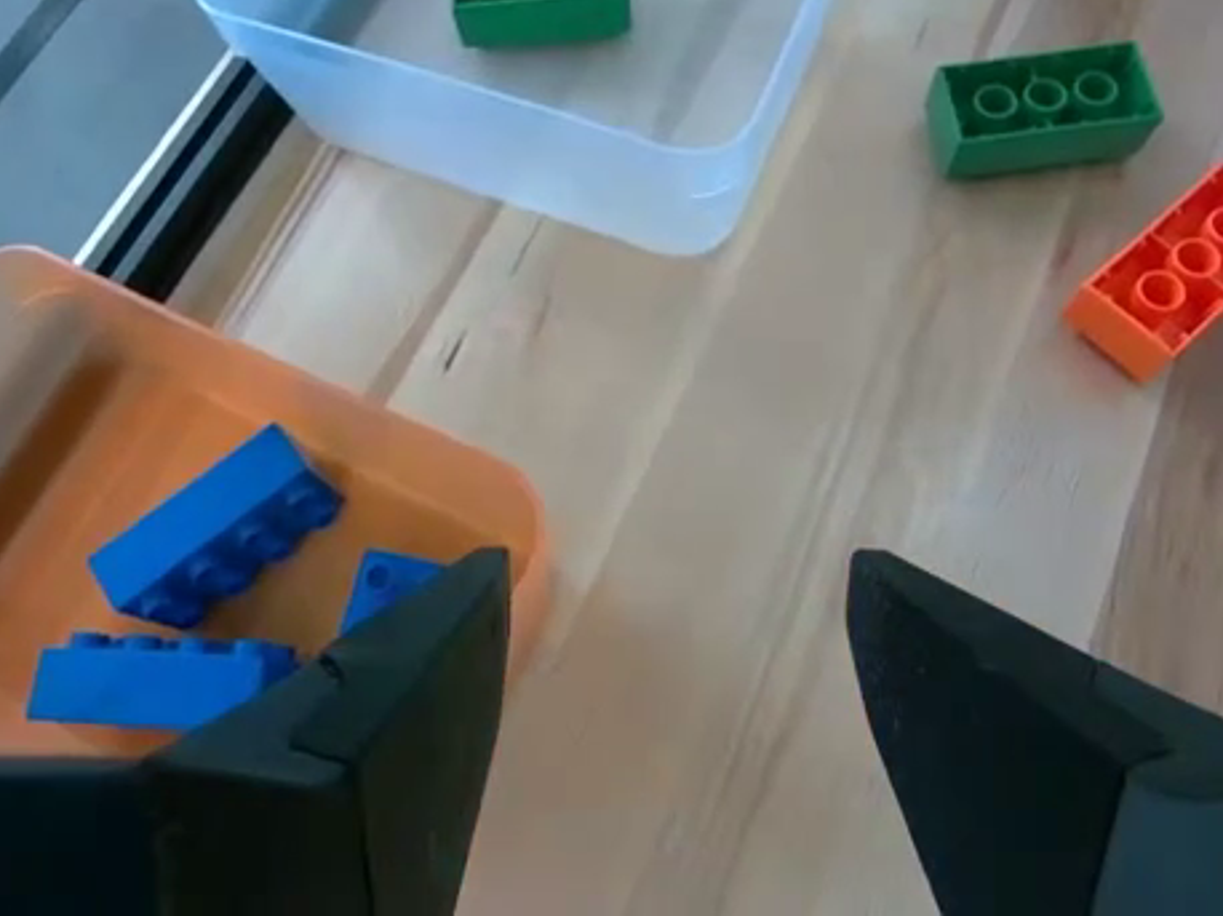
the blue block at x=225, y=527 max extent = 62 mm
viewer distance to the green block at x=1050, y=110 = 272 mm
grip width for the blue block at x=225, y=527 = 36 mm
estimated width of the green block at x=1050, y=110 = 37 mm
